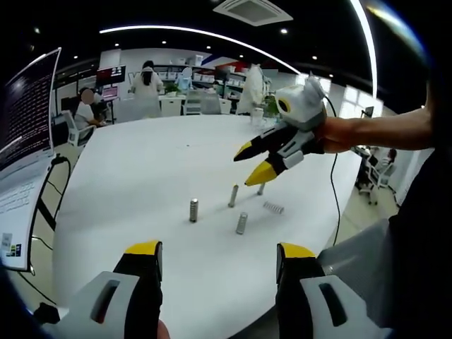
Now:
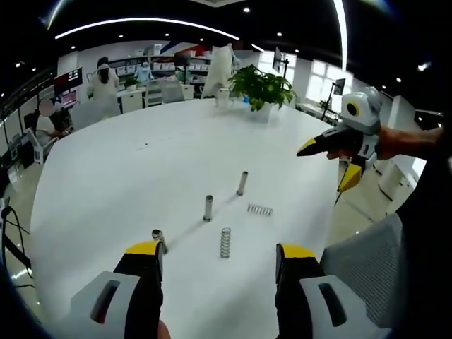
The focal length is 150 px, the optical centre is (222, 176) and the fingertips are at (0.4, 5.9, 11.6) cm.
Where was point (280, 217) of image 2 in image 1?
[290, 216]
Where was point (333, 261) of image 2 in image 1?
[332, 258]
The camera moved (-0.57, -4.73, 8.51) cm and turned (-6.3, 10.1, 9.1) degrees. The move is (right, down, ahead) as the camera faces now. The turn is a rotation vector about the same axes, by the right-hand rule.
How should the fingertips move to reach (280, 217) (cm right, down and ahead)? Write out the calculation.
Same point in image 1: (290, 216)
Lens distortion: small
Corrected for the turn = (290, 216) rotated by (6.3, -10.1, -9.1) degrees = (263, 189)
Shift in y = 189 - 217 = -28 px
Pixels from centre = 189 - 176 = 13 px
Depth = (focal length * move down - pixels from centre * move ahead) / shift = (150 * (-4.73) - 13 * 8.51) / (-28) = (-709.5 - 110.63) / (-28) = -820.13 / (-28) = 29.3 cm
Right of the camera ≈ 12.5 cm
Down from the camera ≈ 8.9 cm
From the fingertips = (right, down, depth) - fingertips = (12.5, 8.9, 29.3) - (0.4, 5.9, 11.6) = (12.1, 3.0, 17.7) cm
Between the fingers? no
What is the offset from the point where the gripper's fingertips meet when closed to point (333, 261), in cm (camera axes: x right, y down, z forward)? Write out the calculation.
Same point in image 1: (332, 258)
Lens distortion: too large to triangulate
Depth ≈ 18.6 cm
Right of the camera ≈ 20.8 cm
Down from the camera ≈ 16.0 cm
From the fingertips = (right, down, depth) - fingertips = (20.8, 16.0, 18.6) - (0.4, 5.9, 11.6) = (20.4, 10.1, 7.0) cm
Between the fingers? no
